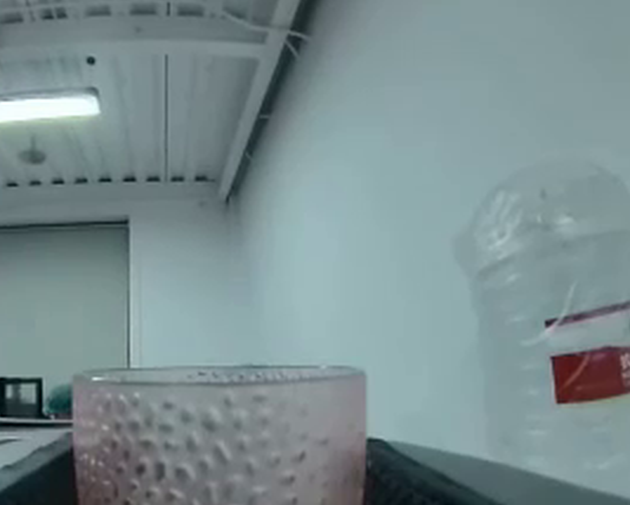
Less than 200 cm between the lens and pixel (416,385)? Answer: Yes
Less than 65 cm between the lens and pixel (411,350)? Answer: No
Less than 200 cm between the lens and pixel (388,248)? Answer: Yes
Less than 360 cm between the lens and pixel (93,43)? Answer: Yes
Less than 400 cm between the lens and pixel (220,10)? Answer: Yes
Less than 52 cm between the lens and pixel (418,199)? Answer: No
